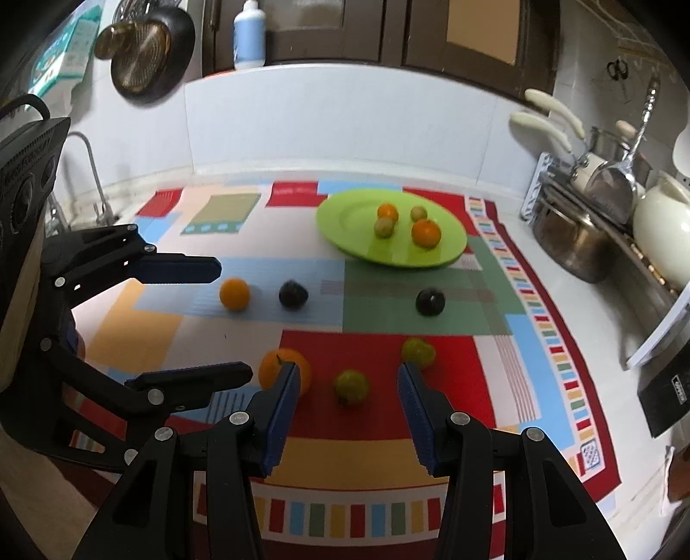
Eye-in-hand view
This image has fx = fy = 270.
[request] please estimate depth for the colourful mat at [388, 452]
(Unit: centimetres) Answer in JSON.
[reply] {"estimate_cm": 16.5}
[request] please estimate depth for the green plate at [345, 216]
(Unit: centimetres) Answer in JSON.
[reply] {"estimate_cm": 38.4}
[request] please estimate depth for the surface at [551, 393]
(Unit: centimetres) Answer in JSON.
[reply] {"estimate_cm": 19.6}
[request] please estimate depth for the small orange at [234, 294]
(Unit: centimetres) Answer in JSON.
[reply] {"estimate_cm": 23.4}
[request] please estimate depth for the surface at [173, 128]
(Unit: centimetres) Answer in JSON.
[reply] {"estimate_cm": 36.7}
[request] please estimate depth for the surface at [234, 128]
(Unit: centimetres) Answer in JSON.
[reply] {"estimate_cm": 38.9}
